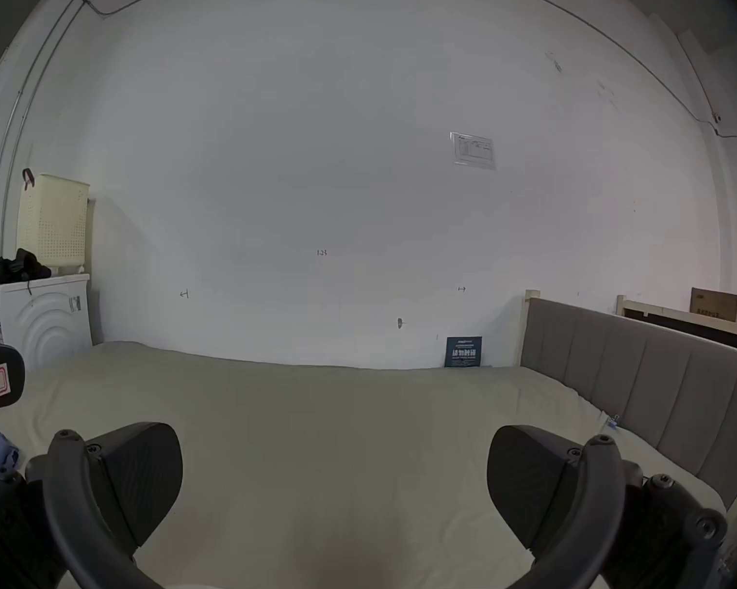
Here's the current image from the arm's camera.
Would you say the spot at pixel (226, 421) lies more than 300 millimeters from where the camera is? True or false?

true

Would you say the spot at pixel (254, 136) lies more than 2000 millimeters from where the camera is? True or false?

false

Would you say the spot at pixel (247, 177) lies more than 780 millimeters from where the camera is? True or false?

true

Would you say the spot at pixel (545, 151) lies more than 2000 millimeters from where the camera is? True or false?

false

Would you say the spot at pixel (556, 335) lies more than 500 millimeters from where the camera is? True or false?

true

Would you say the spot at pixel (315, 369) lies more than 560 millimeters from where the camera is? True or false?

true

